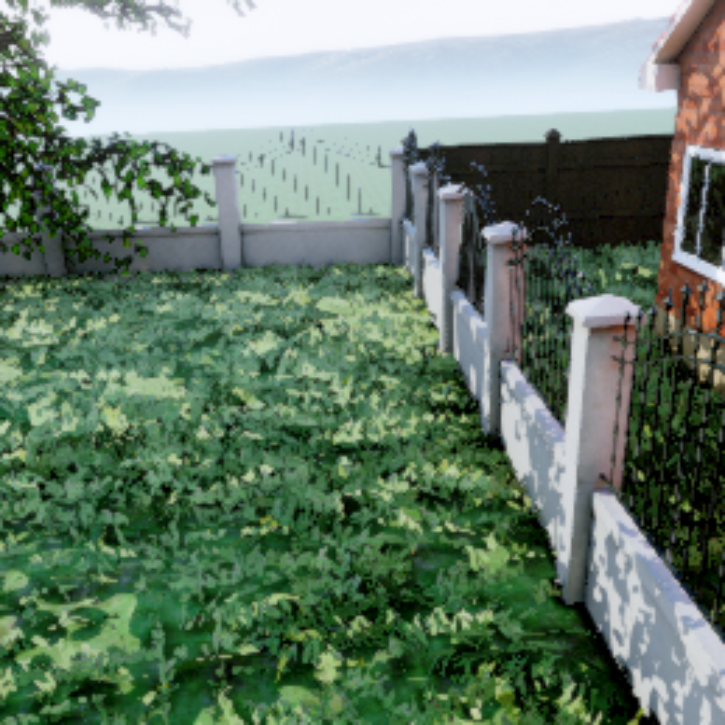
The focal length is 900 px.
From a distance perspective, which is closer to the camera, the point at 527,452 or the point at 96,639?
the point at 96,639

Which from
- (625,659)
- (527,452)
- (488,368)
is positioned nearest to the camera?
(625,659)

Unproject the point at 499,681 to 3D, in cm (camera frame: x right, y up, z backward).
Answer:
(95, -223, -594)

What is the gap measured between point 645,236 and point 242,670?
16425 mm

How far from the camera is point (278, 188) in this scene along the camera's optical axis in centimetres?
3658

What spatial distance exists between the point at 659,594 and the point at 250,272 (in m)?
14.9

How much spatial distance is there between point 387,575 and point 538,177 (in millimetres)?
14061

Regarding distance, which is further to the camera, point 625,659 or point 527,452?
point 527,452

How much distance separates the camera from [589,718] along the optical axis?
18.0 ft

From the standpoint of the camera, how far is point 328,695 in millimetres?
5929

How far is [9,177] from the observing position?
16507 mm

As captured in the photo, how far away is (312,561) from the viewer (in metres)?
7.67

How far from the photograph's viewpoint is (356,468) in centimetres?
951

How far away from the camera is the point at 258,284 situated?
18.4 meters

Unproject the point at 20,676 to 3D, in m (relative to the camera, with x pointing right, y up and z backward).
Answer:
(-2.48, -2.29, -6.18)

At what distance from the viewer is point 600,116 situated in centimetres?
7182

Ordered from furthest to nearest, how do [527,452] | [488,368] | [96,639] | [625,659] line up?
[488,368], [527,452], [96,639], [625,659]

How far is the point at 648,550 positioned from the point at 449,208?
773 cm

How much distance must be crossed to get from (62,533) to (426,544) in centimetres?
350

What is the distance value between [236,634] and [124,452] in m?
3.92

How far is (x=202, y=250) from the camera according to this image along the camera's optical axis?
64.8 ft

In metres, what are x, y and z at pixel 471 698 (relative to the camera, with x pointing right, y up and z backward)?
(0.74, -2.28, -5.75)
